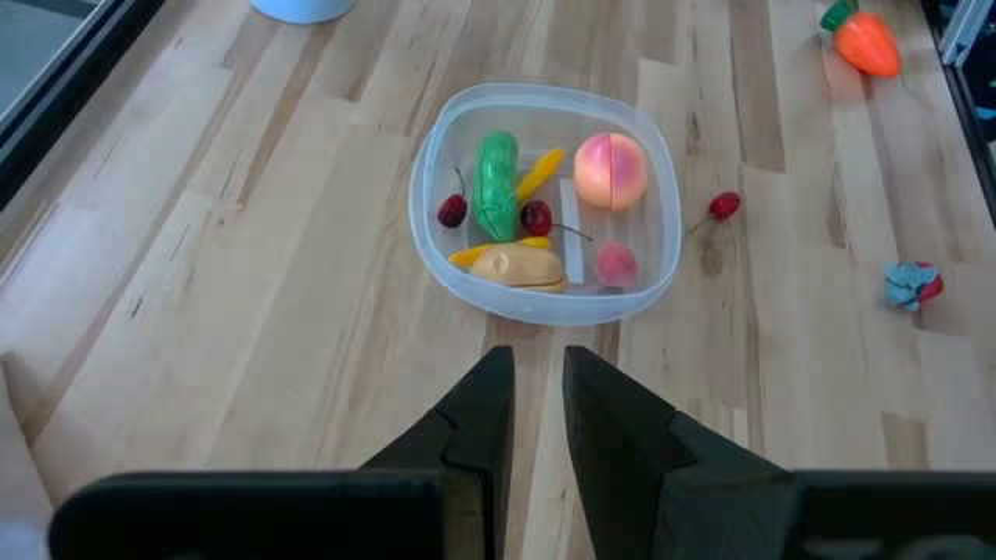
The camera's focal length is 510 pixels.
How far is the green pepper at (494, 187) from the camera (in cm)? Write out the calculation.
True span ≈ 2.7 cm
Endpoints: (473, 187), (514, 187)
Span in pixels = 514 - 473 = 41 px
Distance from the camera = focal length · true span / span in pixels = 510 · 2.7 / 41 = 33.6 cm
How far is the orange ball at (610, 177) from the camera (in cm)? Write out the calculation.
True span ≈ 5.0 cm
Endpoints: (610, 134), (610, 209)
Span in pixels = 209 - 134 = 75 px
Distance from the camera = focal length · true span / span in pixels = 510 · 5.0 / 75 = 34.0 cm
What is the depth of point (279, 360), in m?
0.30
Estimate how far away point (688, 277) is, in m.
0.36
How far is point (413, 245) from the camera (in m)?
0.34
